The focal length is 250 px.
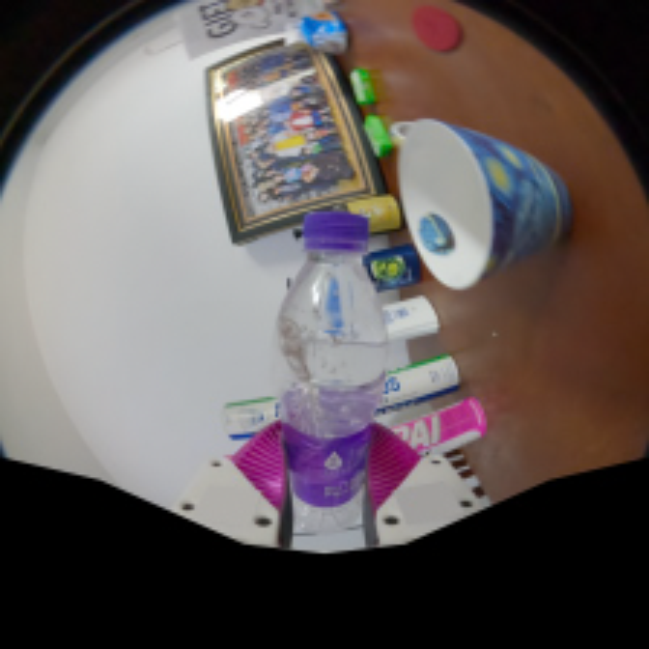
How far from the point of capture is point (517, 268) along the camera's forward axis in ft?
0.575

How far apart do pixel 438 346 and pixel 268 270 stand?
41.0 centimetres

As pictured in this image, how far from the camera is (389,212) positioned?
1.298ft

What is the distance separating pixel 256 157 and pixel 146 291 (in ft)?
1.527

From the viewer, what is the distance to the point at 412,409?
697 mm

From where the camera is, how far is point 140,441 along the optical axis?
29.01 inches

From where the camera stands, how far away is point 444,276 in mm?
137

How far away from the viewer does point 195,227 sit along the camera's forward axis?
541 mm

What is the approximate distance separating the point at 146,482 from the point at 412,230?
1490 millimetres

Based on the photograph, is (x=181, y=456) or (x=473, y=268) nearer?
(x=473, y=268)

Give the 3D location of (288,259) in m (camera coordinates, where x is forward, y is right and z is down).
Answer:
(0.575, -0.088, -0.149)

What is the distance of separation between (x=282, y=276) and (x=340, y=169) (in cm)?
27.9

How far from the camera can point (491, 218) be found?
7.3 centimetres

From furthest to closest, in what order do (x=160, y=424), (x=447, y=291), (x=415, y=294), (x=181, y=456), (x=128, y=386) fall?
1. (x=181, y=456)
2. (x=160, y=424)
3. (x=128, y=386)
4. (x=415, y=294)
5. (x=447, y=291)

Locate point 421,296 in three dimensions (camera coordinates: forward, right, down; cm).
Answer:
(43.9, 17.4, -4.8)

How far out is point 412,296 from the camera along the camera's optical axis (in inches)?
19.67

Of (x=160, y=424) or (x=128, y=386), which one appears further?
(x=160, y=424)

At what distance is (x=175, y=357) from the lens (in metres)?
0.636

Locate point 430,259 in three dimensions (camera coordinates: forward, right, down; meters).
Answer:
(0.152, 0.068, -0.041)

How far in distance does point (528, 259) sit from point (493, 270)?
11.3 cm

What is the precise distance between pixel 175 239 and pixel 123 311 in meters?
0.302

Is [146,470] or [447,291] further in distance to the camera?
[146,470]

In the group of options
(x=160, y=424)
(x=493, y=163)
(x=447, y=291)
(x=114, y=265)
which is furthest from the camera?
(x=160, y=424)
